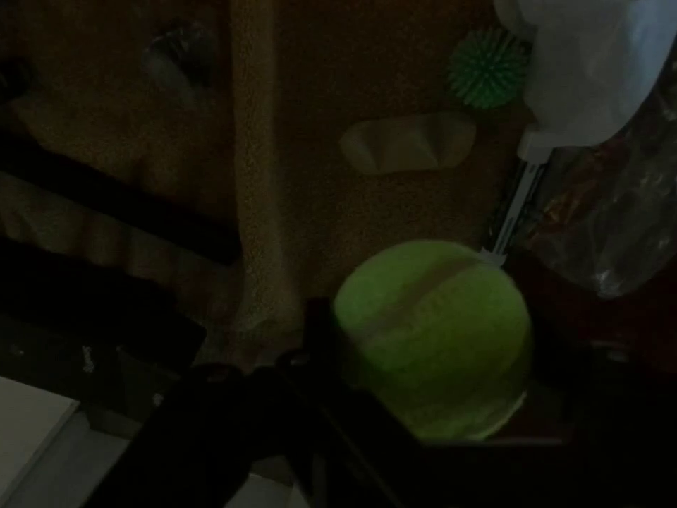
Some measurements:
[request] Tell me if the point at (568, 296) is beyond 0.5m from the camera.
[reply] No.
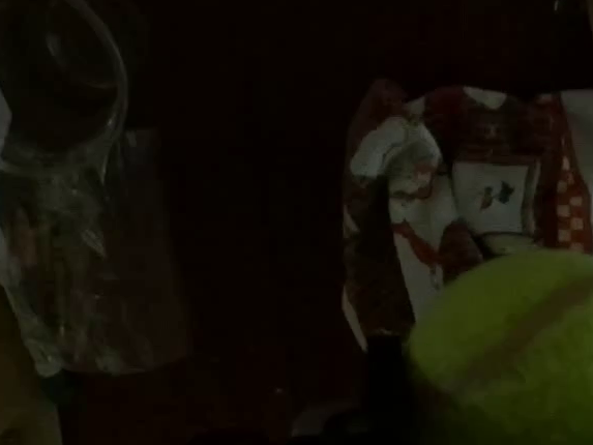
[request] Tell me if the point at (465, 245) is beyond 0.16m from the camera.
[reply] Yes.
